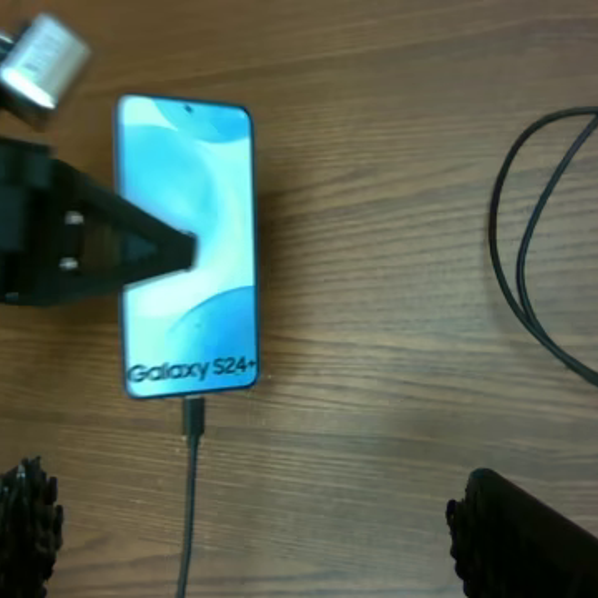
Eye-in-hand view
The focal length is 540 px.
- Measure the gap from the fingertips to the phone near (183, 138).
- 22.6 cm
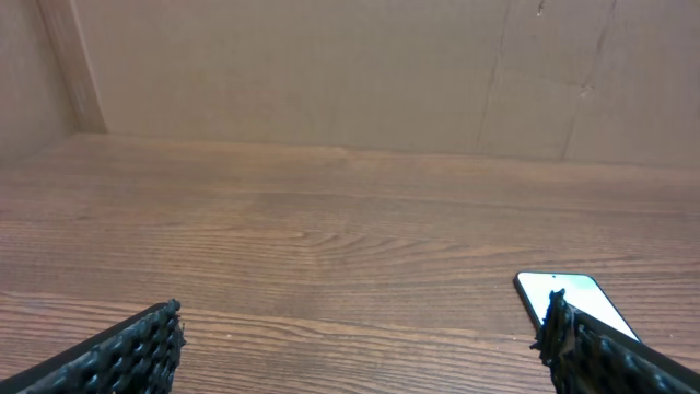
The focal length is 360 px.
- Measure the gap from the fingertips to the phone.
- 30.1 cm
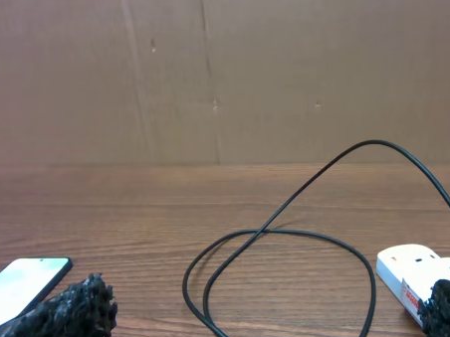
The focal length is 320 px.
- Measure the gap from the fingertips to the phone.
- 37.9 cm
